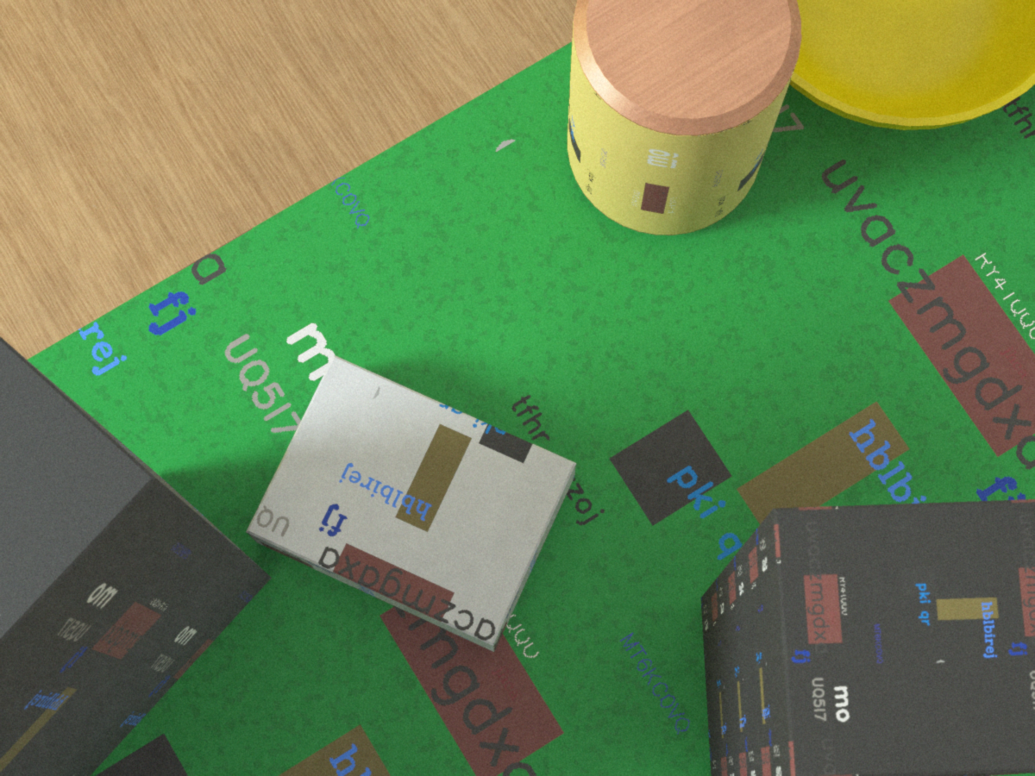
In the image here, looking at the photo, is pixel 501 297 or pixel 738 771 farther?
pixel 501 297

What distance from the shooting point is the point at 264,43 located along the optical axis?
4.867ft

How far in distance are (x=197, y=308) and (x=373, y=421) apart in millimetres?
90

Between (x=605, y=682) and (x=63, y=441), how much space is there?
25.2 cm

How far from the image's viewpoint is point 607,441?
64.8 centimetres

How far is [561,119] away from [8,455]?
30.0cm

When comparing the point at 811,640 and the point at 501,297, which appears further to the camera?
the point at 501,297

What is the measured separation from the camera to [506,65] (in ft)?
4.846

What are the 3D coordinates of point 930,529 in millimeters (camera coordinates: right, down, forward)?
(103, 35, 439)

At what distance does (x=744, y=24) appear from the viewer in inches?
22.30

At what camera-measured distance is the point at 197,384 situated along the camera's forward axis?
2.146 ft

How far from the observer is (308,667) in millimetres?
630

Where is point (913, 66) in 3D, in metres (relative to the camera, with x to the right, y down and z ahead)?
(0.152, -0.123, 0.676)

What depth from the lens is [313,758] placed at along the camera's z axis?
24.50 inches

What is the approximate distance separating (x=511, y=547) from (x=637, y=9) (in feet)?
0.614

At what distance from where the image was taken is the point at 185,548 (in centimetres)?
51.1

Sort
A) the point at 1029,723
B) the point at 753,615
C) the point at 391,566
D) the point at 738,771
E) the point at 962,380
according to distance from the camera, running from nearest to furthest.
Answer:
the point at 1029,723 → the point at 753,615 → the point at 738,771 → the point at 391,566 → the point at 962,380
